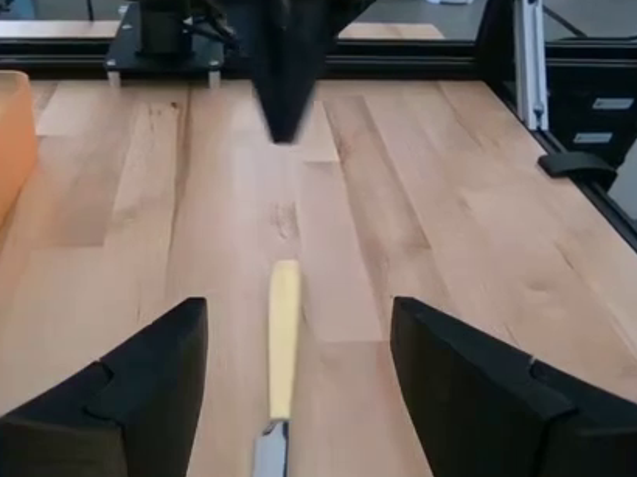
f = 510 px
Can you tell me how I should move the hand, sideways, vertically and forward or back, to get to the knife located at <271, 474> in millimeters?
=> left 3 mm; down 127 mm; forward 84 mm
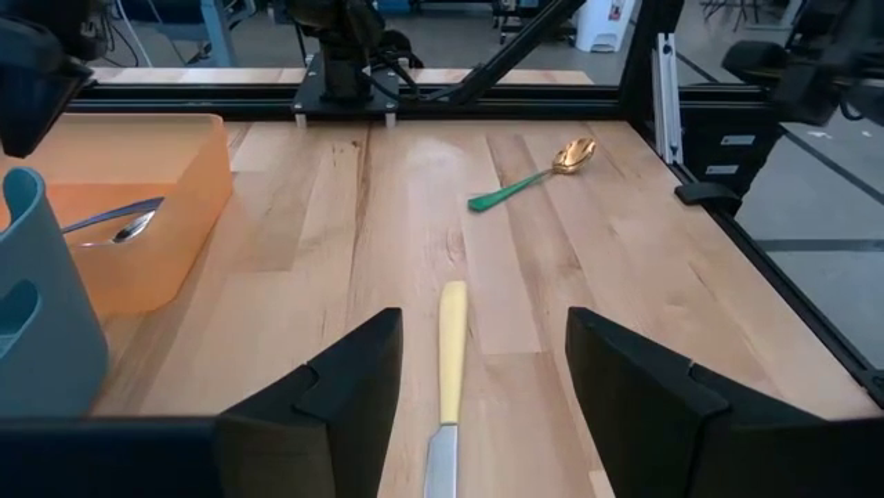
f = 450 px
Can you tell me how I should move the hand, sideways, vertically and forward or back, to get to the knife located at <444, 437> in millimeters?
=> left 11 mm; down 124 mm; forward 101 mm
